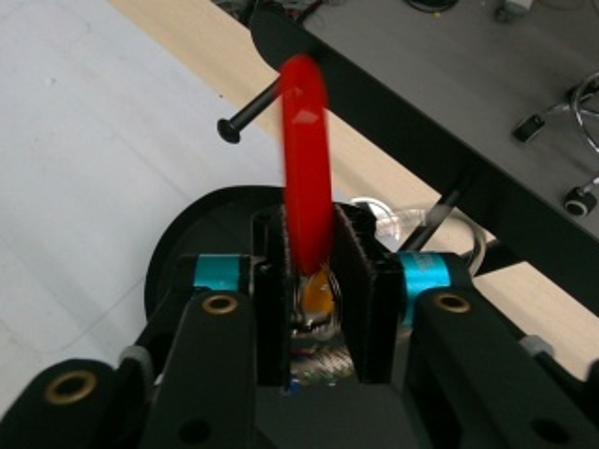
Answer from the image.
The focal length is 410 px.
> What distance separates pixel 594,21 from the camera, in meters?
1.36m from the camera.
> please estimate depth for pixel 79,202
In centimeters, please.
That's 31cm.
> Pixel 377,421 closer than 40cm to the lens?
yes
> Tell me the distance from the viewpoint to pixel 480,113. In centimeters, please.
It's 121cm away.
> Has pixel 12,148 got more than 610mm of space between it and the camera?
no
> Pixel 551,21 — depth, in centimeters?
The camera is 134cm from pixel 551,21.
